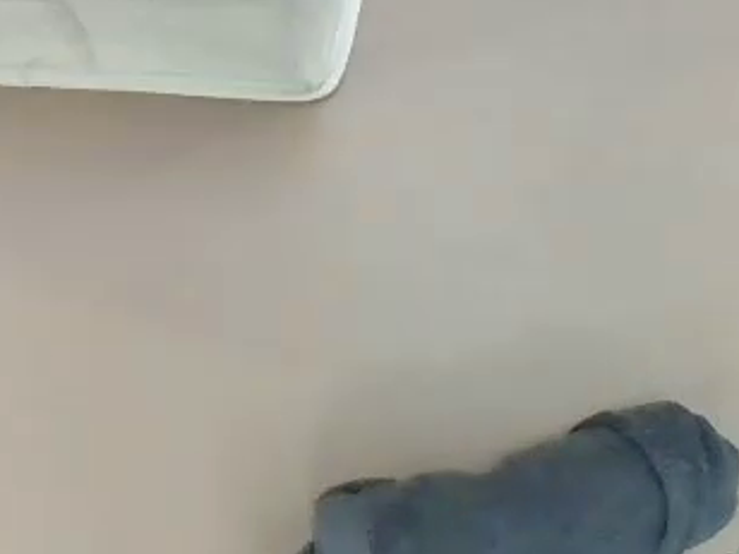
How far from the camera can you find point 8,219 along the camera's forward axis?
454 mm

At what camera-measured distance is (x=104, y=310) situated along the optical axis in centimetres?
44.8

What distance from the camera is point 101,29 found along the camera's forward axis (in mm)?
372

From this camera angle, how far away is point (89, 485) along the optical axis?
43.9 centimetres

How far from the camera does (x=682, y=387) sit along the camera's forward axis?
0.435 meters

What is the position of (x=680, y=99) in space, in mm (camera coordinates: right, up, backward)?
(168, 99, -449)

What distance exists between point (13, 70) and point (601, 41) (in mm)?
321

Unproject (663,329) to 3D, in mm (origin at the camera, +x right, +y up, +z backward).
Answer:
(154, -26, -438)

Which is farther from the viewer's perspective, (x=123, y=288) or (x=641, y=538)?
(x=123, y=288)

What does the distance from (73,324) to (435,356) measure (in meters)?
0.193

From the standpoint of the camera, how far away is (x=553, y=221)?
0.445 m

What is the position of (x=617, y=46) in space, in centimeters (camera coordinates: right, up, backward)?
(13.4, 12.8, -45.3)

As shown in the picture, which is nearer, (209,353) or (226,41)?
(226,41)

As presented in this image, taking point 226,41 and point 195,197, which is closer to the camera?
point 226,41

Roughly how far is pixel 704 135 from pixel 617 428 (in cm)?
17.5

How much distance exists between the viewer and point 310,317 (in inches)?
17.50

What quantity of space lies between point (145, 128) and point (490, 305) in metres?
0.207

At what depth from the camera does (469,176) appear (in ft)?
1.472

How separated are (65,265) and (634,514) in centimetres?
31.4

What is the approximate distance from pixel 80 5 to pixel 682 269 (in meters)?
0.322

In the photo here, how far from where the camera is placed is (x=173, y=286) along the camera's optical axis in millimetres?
448
